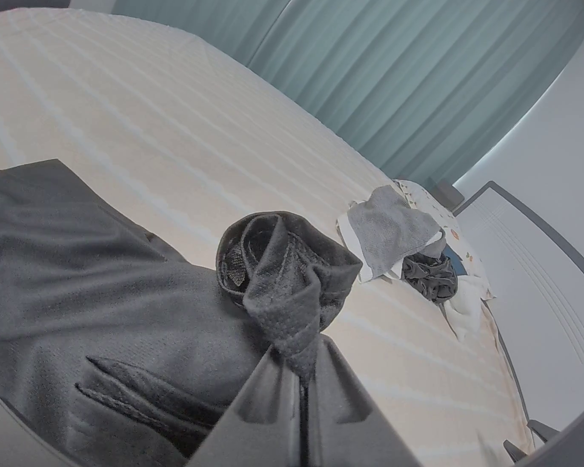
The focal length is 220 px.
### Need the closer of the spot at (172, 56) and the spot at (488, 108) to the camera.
The spot at (172, 56).

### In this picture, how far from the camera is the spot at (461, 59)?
92.2 cm.

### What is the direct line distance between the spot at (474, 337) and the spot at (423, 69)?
148.3 cm.

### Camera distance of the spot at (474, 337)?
48.4 cm.

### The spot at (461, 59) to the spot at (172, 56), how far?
160.2 cm.

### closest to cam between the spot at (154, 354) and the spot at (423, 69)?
The spot at (154, 354).

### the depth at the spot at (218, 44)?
122.7 cm.

